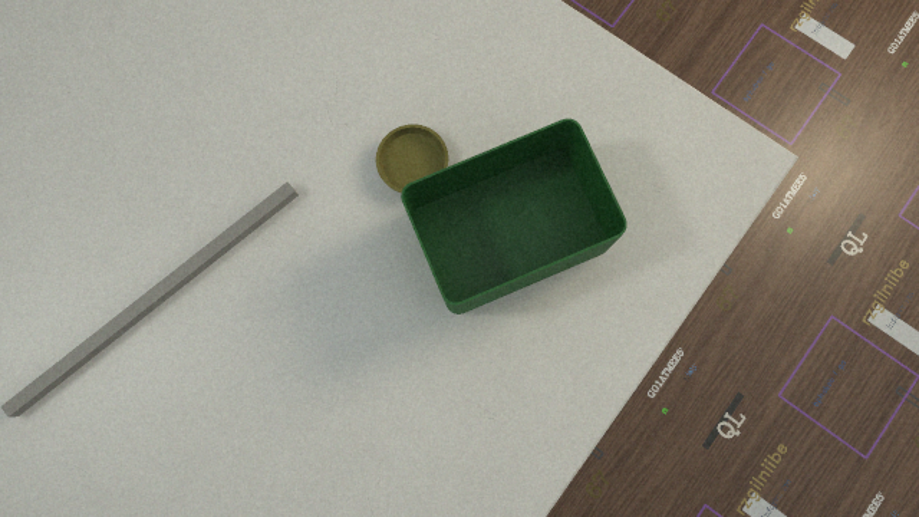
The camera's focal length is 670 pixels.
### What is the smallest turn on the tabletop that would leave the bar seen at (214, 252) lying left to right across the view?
40 degrees

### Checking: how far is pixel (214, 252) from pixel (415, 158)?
168 millimetres

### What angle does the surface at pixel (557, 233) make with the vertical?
90 degrees

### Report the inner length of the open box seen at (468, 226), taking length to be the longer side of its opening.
130 millimetres

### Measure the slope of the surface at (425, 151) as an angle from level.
0 degrees

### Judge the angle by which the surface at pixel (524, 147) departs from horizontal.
90 degrees

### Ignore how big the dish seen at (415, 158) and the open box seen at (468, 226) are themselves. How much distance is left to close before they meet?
6 millimetres

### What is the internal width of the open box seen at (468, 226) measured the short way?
87 millimetres

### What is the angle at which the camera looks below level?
80 degrees

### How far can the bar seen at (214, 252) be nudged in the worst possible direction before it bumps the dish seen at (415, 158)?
65 millimetres

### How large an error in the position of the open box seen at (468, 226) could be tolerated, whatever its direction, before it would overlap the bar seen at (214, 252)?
89 millimetres

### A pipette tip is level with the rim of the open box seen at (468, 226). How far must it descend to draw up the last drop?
61 millimetres

